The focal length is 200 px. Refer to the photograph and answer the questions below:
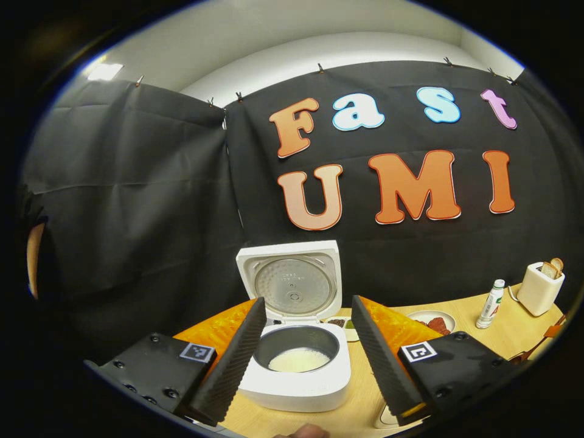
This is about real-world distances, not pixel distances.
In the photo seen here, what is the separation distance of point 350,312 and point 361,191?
22.70 inches

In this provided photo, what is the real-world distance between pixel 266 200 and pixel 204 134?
58.3 centimetres

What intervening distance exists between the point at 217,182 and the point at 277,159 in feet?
1.15

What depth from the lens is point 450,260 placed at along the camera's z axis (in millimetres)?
601

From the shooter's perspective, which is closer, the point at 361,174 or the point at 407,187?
the point at 407,187

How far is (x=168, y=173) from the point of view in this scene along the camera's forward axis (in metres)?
0.71

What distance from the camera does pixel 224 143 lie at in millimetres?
1084

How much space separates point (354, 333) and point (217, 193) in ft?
3.12

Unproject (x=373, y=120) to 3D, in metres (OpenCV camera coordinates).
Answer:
(0.344, -0.494, 0.696)

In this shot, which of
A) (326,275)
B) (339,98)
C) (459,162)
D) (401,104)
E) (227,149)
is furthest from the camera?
(227,149)

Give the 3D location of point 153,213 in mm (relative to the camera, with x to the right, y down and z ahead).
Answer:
(-540, -24, 620)

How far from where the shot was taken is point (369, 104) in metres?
0.69

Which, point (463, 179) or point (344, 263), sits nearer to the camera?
point (463, 179)

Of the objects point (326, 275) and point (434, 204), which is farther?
point (434, 204)

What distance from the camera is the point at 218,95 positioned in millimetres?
1089

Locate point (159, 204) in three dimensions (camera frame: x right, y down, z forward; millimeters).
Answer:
(-536, -69, 651)

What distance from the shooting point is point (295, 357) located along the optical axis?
1.289 ft

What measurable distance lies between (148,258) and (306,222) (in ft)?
2.33

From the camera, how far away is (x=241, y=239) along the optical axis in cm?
107.2

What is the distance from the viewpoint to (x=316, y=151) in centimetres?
84.2

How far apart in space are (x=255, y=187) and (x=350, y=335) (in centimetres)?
90.4

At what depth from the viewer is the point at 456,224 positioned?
579 mm

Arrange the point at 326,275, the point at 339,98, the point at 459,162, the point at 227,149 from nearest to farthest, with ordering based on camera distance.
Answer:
1. the point at 326,275
2. the point at 459,162
3. the point at 339,98
4. the point at 227,149
